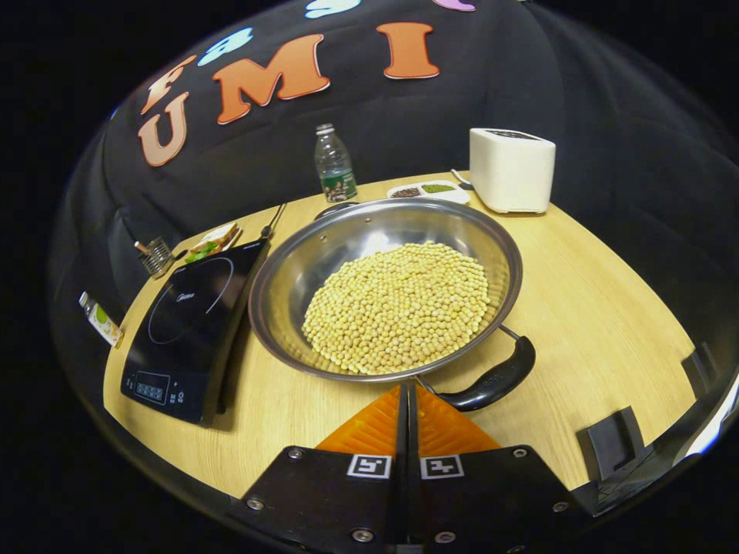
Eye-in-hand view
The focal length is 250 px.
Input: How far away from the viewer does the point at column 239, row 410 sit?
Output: 17.8 cm
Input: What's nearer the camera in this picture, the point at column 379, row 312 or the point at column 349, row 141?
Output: the point at column 379, row 312
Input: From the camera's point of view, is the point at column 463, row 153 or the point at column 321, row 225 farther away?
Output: the point at column 463, row 153
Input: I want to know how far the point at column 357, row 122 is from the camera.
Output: 55.6 cm
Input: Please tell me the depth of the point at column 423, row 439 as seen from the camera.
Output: 8.1 cm
